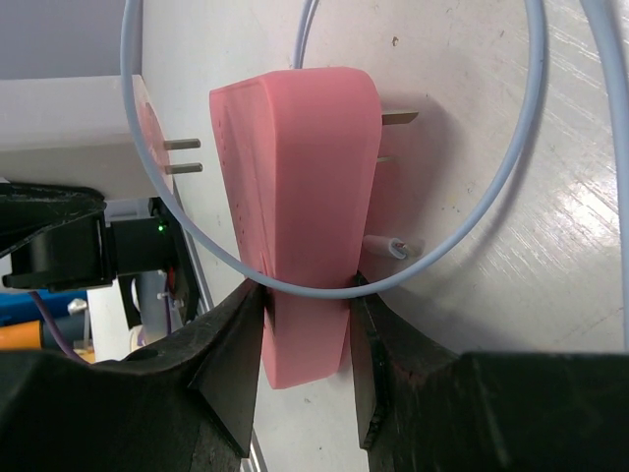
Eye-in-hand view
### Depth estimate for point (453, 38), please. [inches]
4.3 in

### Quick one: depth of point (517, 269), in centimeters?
10.0 cm

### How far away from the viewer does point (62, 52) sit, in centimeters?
52.8 cm

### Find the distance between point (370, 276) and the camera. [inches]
6.1 in

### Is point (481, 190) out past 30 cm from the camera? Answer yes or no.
no

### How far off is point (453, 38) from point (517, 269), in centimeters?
6.7 cm

